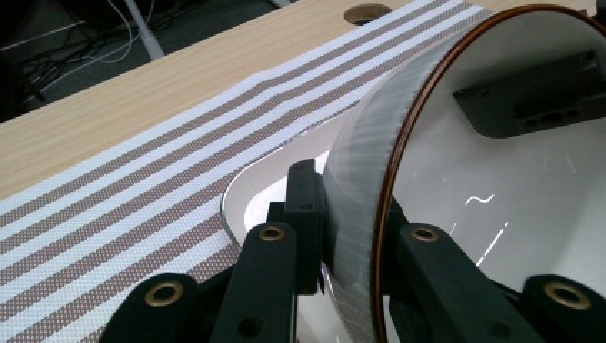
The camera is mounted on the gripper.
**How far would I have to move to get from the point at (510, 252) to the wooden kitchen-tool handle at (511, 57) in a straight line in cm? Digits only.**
Not in frame

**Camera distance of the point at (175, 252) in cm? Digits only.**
17.1

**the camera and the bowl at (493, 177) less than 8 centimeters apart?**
No

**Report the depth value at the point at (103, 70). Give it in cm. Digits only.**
151.1

